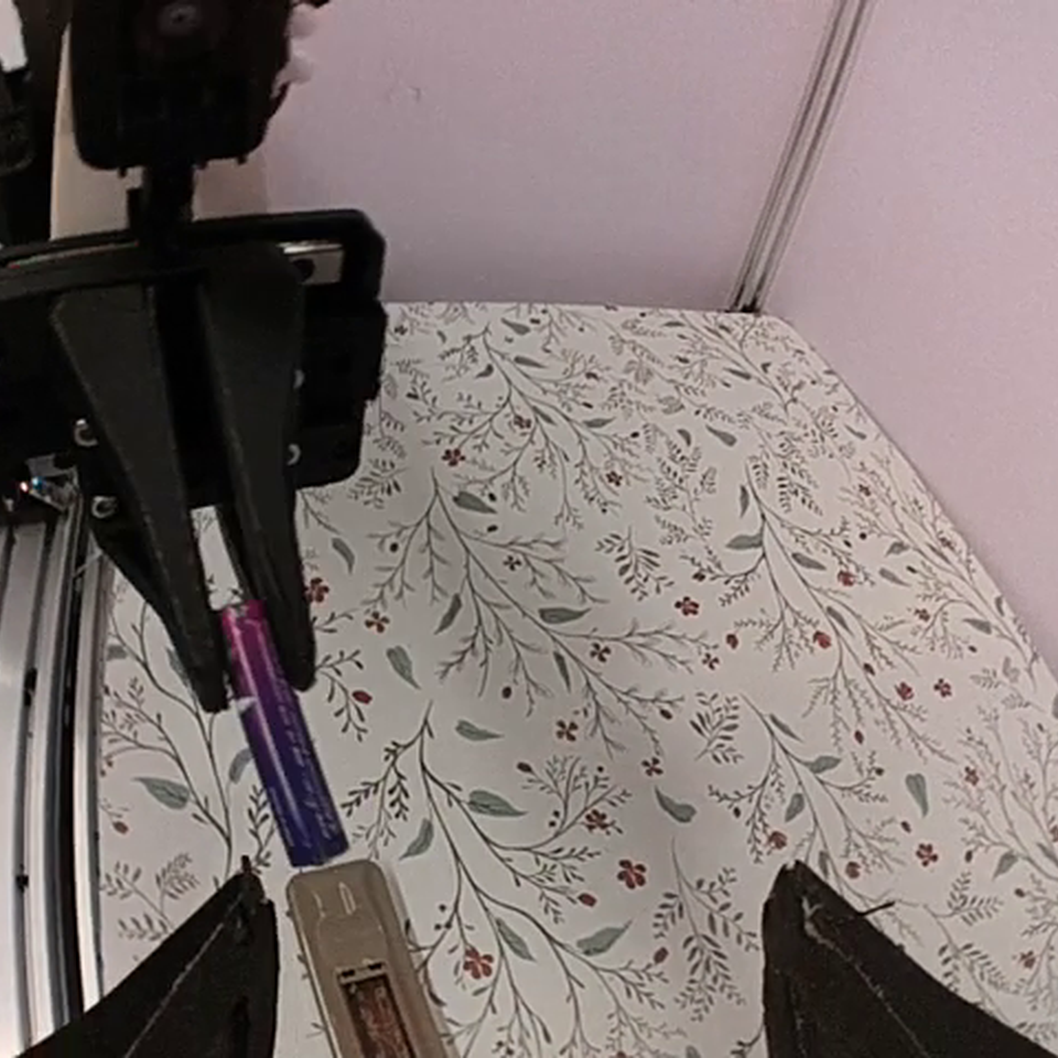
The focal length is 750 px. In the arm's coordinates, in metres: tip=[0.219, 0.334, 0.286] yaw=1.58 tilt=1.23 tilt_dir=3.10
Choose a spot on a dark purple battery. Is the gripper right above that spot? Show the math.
Dark purple battery: pixel (267, 704)
Going straight down, the gripper lands: below the picture
Error right in the picture: about -0.038 m
Error up in the picture: about 0.028 m
Picture right, in the arm's axes = (cos(yaw), sin(yaw)) = (cos(1.58), sin(1.58)) = (-0.009, 1.000)
Picture up, in the arm's axes = (-sin(yaw), cos(yaw)) = (-1.000, -0.009)
Move = error right * picture right + error up * picture up = -0.038 * (-0.009, 1.000) + 0.028 * (-1.000, -0.009) = (-0.028, -0.038) m
Goal = tip + move = (0.219, 0.334) + (-0.028, -0.038) = (0.191, 0.296) m
Length of the move = sqrt((-0.028)^2 + (-0.038)^2) = 0.047 m
Lined up (within 0.02 m)? 0.047 >= 0.02, so no
